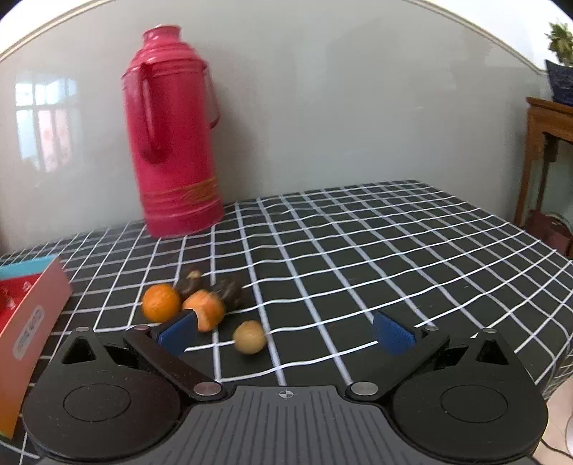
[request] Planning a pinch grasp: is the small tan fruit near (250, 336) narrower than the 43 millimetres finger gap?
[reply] Yes.
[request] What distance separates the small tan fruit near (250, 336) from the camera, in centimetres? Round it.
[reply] 19 centimetres.
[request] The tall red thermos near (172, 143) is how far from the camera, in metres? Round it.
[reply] 0.34 metres.
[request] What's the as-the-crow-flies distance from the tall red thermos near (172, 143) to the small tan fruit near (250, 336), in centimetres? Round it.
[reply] 30 centimetres.
